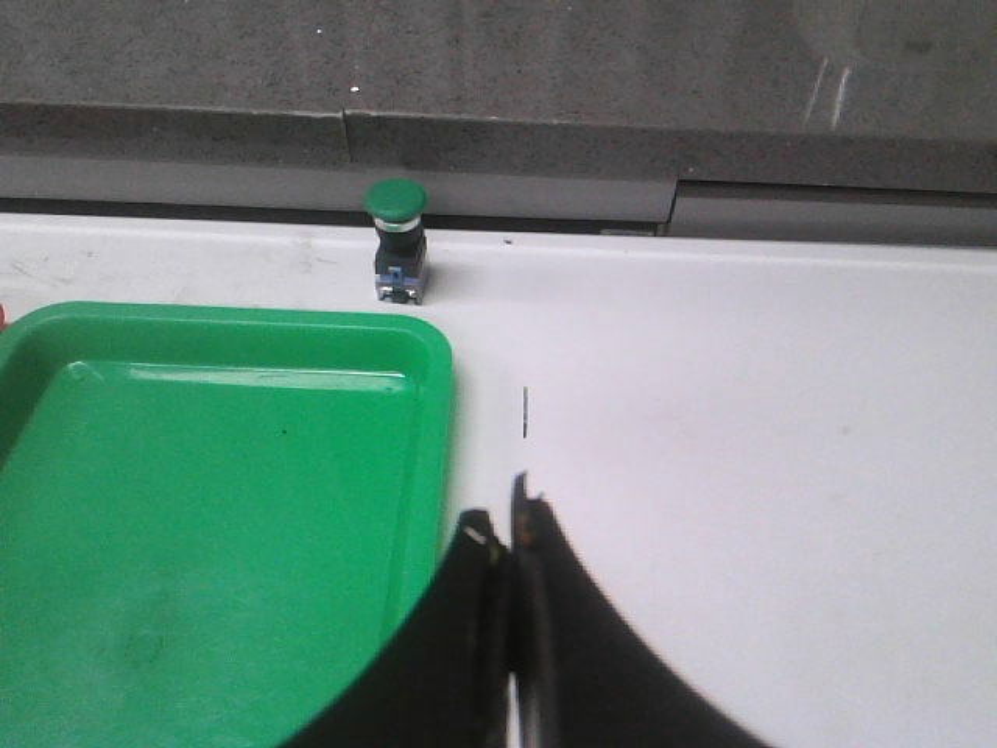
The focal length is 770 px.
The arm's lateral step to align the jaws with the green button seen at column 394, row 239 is 6.7 centimeters to the left.
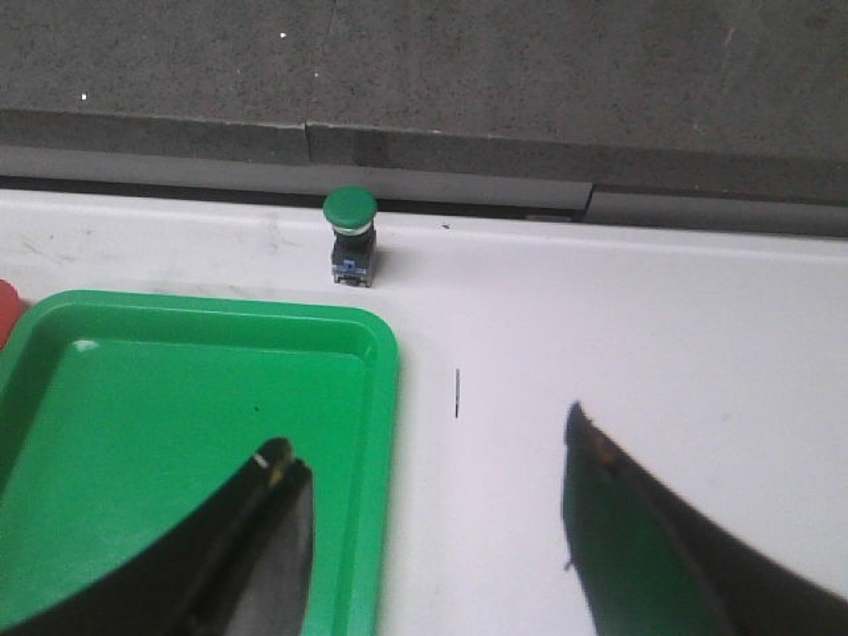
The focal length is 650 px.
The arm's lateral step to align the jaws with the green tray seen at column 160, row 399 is 18.2 centimeters to the left.
